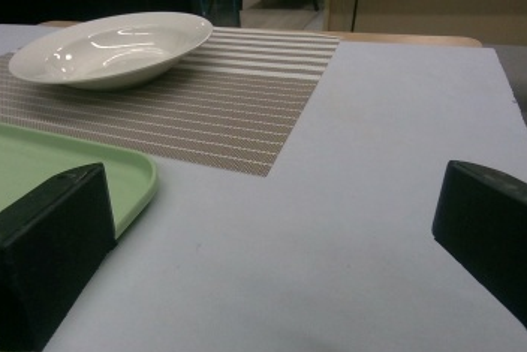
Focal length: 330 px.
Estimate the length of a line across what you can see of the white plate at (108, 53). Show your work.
Physical size: about 19.6 cm
Edges: (9, 70), (209, 37)
Size in pixels = sqrt((209 - 9)^2 + (70 - 37)^2) = 203 px
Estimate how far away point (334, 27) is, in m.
1.451
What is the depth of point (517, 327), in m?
0.130
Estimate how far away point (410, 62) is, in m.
0.336
